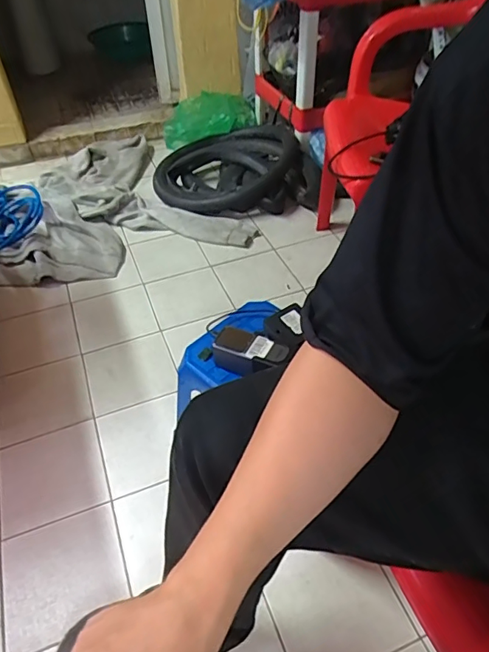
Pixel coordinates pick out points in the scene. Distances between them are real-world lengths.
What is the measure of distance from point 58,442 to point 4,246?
2.587 ft

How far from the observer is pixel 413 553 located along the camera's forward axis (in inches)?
16.37

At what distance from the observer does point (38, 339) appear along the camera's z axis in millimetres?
1245

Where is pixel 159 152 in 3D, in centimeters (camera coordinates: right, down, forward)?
(-35.1, -71.2, 200.4)

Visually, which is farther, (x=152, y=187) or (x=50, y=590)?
(x=152, y=187)

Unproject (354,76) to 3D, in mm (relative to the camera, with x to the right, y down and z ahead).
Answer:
(276, -628, 1225)

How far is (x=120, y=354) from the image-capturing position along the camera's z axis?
121.3 cm

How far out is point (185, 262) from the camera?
147.7 centimetres

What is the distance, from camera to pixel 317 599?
0.80m

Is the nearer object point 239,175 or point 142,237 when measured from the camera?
point 142,237

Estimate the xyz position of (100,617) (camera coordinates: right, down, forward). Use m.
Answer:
(-0.092, 0.186, 0.311)

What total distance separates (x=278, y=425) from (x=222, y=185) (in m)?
1.45

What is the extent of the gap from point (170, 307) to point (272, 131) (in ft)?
3.33

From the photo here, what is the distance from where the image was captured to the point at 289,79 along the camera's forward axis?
1737mm

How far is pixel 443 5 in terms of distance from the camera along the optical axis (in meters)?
1.32

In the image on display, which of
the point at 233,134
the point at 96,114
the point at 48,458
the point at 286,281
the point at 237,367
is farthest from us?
the point at 96,114

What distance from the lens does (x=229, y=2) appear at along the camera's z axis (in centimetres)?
198.6

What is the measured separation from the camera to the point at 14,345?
1.24 m

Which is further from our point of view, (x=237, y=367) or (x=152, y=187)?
(x=152, y=187)

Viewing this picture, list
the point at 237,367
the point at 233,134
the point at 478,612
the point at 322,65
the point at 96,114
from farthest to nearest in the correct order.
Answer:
the point at 96,114 > the point at 233,134 > the point at 322,65 > the point at 237,367 > the point at 478,612

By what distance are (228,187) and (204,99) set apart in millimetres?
620

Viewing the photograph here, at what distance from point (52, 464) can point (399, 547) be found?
2.611ft

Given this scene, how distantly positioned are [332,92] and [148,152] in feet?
2.54
